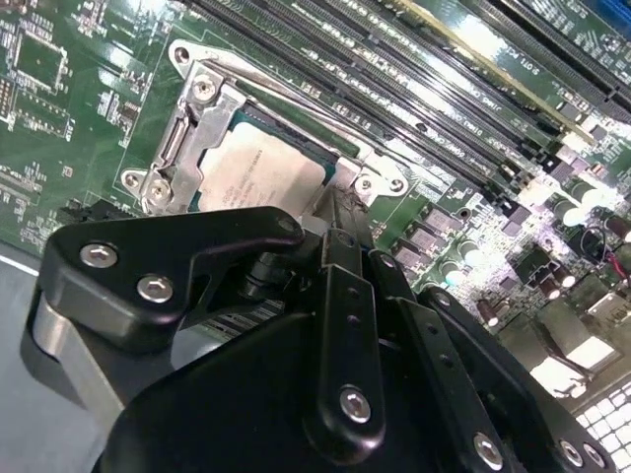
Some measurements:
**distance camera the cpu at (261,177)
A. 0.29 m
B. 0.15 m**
B

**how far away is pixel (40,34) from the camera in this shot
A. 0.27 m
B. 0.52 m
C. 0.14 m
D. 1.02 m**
C

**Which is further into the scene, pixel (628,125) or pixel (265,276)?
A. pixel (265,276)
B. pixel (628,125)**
B

